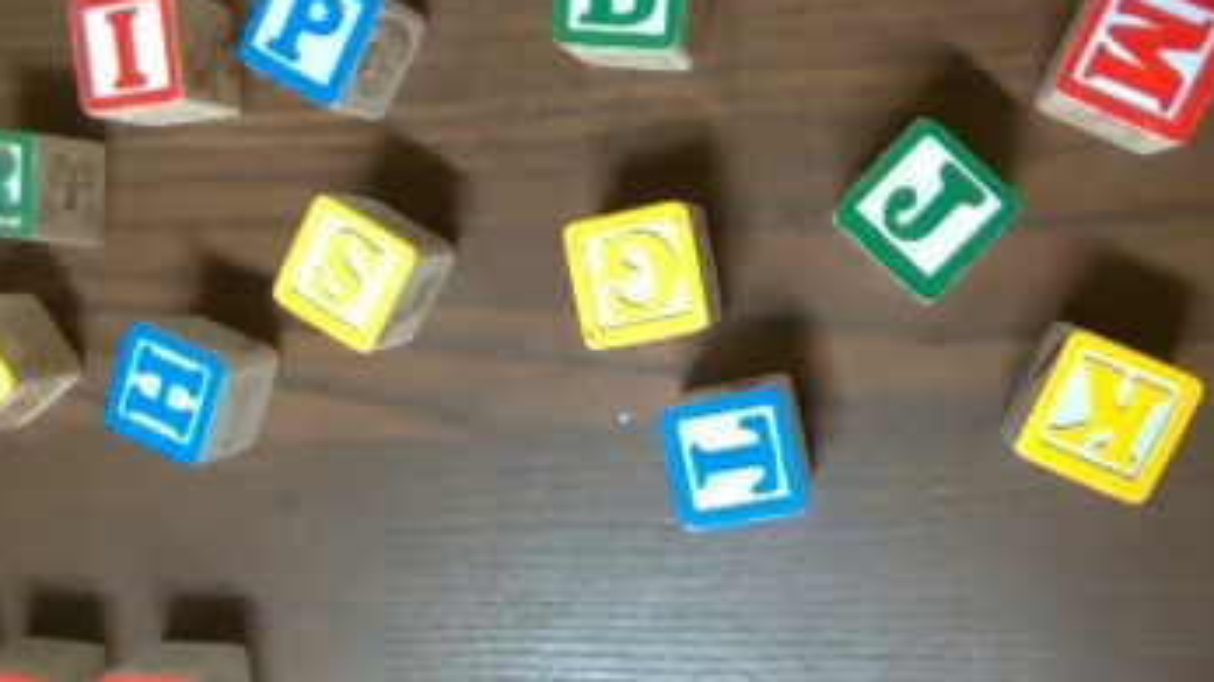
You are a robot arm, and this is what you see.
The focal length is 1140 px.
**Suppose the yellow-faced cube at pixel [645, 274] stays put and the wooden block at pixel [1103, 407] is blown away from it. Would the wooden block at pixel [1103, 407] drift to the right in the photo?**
yes

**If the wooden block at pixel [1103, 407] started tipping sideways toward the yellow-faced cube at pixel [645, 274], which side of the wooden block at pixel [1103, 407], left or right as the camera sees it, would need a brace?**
left

